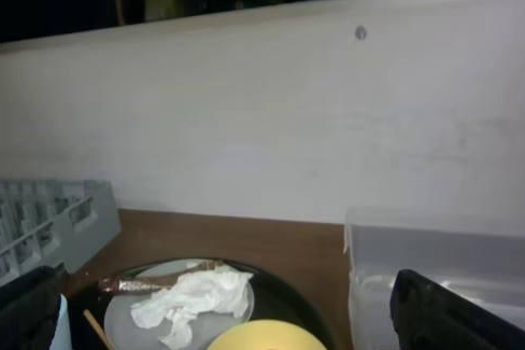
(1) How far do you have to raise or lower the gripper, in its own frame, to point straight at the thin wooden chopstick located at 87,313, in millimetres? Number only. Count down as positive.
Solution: 304
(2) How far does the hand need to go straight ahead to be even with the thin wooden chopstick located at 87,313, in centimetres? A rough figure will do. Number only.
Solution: 26
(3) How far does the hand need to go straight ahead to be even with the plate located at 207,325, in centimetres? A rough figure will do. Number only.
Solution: 23
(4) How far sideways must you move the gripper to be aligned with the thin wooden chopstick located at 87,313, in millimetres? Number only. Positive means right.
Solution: -180
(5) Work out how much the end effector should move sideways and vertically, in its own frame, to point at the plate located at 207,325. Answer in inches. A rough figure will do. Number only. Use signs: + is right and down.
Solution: [-1, 11]
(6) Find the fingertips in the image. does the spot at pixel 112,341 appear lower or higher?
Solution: lower
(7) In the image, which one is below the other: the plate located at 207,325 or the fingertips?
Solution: the plate located at 207,325
